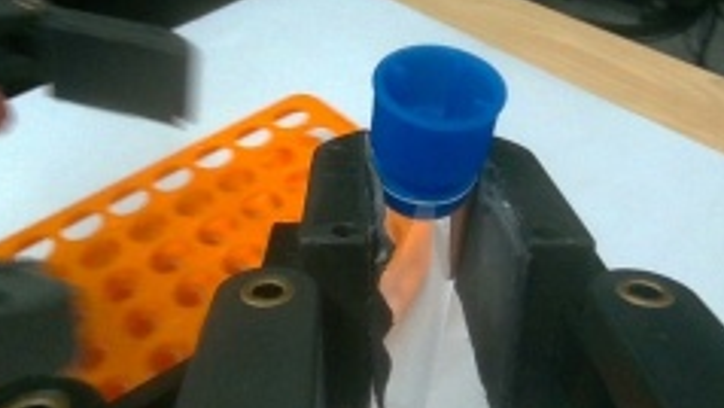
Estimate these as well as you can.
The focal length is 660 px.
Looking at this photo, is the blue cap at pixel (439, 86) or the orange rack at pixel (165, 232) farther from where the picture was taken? The orange rack.
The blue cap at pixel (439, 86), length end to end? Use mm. About 20 millimetres.
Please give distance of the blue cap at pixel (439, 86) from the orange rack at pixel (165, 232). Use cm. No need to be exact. About 23 centimetres.
